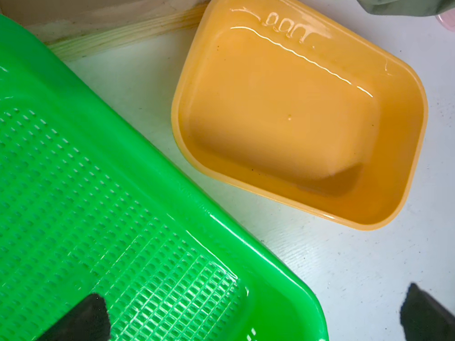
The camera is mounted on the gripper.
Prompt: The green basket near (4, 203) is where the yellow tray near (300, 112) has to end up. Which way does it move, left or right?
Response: left

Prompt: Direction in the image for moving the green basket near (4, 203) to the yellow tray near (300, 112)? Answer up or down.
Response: up

